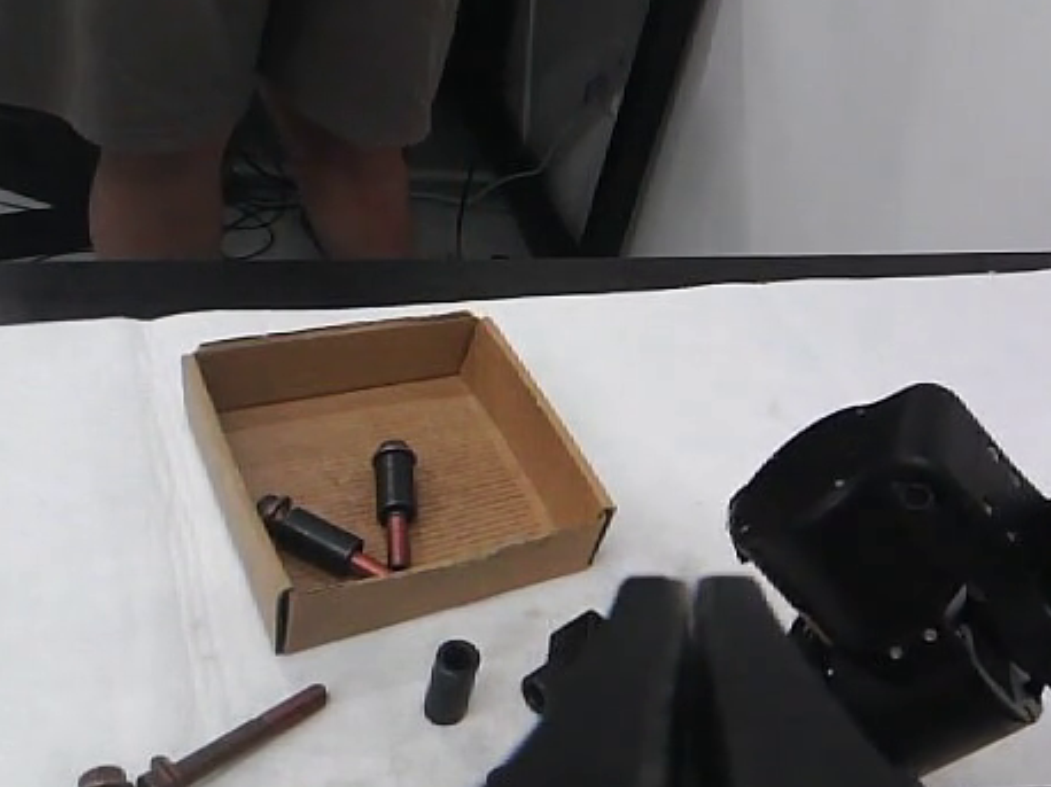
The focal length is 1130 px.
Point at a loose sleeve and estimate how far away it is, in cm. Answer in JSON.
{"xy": [448, 680], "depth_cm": 44.3}
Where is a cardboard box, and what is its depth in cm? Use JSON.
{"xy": [228, 478], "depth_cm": 48.0}
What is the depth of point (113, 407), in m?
0.546
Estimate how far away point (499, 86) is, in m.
2.335
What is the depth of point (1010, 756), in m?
0.527
